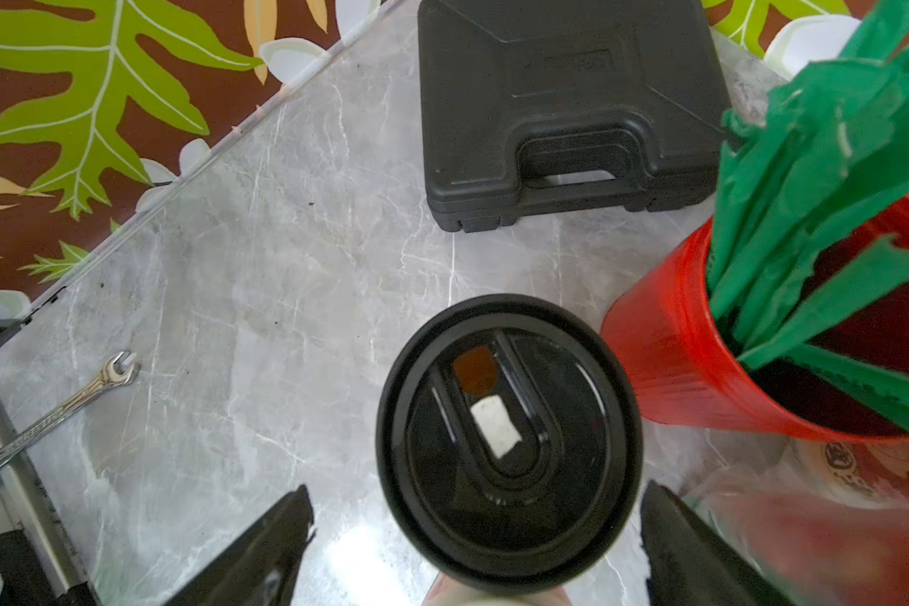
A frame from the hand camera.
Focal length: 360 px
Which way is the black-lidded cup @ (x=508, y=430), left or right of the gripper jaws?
Right

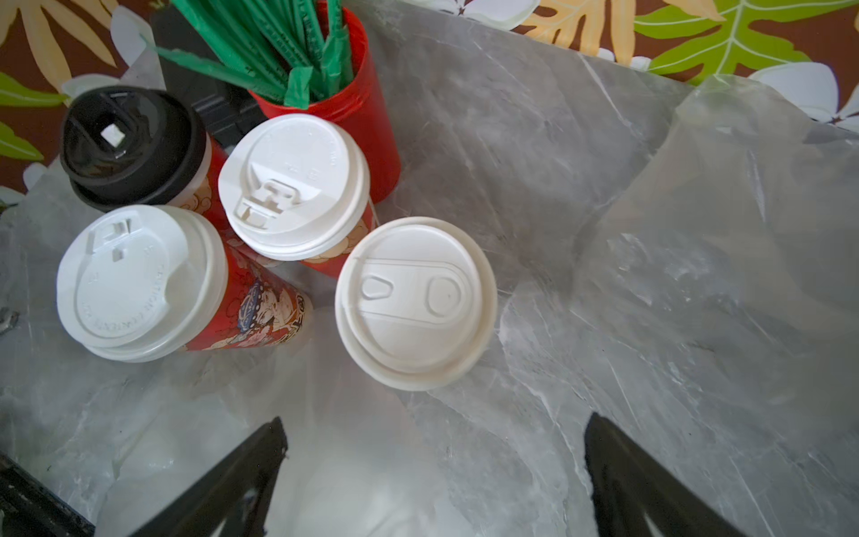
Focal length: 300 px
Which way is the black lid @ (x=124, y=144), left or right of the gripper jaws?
Left

